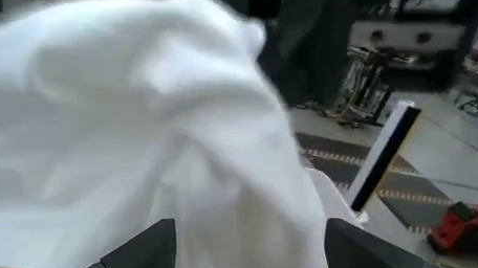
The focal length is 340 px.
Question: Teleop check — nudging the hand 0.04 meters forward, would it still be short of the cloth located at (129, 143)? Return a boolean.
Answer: false

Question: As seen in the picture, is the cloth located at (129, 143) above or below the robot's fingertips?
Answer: above

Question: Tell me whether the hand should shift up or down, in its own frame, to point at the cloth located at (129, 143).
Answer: up

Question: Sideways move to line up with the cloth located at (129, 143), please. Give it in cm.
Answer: left by 4.4

